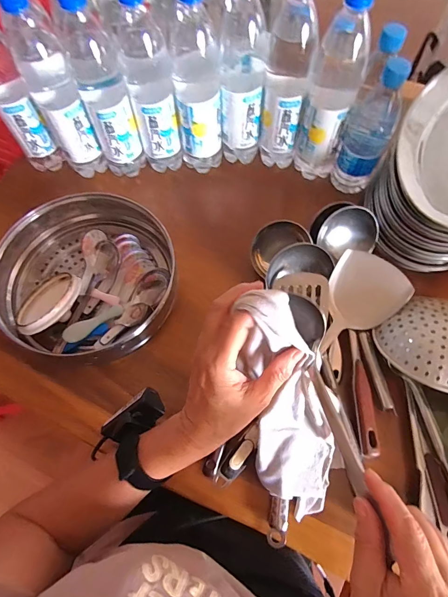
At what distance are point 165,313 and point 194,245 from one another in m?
0.133

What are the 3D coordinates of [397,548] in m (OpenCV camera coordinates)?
(0.113, 0.163, 0.202)

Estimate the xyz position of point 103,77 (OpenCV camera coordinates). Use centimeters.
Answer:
(-16.6, -29.7, 50.9)

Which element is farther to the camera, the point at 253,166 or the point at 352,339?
the point at 253,166

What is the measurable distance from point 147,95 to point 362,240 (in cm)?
39.1

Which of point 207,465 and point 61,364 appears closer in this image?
point 207,465

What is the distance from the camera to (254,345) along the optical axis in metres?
0.303

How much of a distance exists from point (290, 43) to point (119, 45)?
8.49 inches

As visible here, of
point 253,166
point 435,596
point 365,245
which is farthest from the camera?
point 253,166

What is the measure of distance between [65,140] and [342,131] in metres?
0.415

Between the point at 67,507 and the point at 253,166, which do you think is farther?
the point at 253,166

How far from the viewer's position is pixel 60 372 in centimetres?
44.4

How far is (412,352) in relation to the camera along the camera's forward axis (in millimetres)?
394

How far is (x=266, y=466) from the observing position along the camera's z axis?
361 mm

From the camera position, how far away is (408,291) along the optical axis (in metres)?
0.445

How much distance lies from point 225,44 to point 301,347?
1.379 feet

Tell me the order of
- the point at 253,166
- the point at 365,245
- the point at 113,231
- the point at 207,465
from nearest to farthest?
1. the point at 207,465
2. the point at 365,245
3. the point at 113,231
4. the point at 253,166

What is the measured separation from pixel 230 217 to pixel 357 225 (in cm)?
26.0

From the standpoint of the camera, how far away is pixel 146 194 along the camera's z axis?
2.075ft

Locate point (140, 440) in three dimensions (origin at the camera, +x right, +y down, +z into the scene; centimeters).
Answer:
(-8.3, 14.3, 32.3)

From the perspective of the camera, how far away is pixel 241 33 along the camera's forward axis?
484 mm

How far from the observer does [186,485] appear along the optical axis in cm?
38.4

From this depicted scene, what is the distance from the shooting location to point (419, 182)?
497 millimetres
